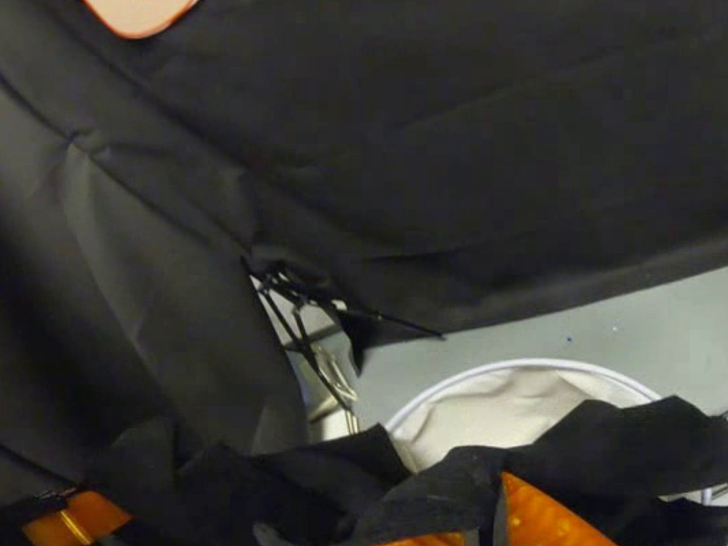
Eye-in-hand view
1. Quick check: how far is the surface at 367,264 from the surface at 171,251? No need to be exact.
48 cm
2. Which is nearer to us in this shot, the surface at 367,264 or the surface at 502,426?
the surface at 502,426
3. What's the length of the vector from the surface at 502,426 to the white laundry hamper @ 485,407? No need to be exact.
5 cm
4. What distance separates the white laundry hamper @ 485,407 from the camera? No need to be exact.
58 cm
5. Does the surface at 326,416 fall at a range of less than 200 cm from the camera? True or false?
true
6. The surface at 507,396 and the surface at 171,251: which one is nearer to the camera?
the surface at 507,396
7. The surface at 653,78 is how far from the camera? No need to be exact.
55 cm
